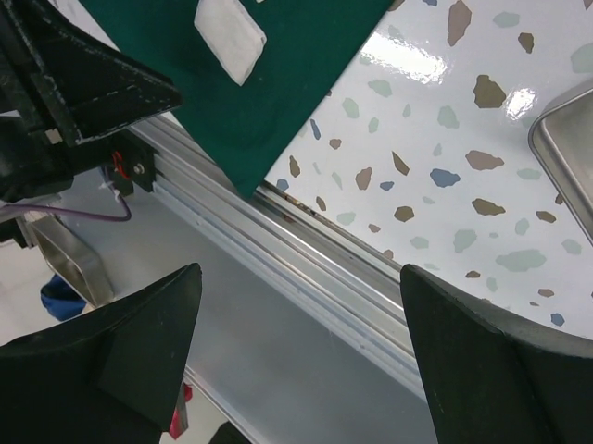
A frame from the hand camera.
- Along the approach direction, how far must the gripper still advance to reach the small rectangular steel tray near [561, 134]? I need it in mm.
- Approximately 74 mm.
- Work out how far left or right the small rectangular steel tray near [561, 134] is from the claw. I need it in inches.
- Maybe 5.3 in right.
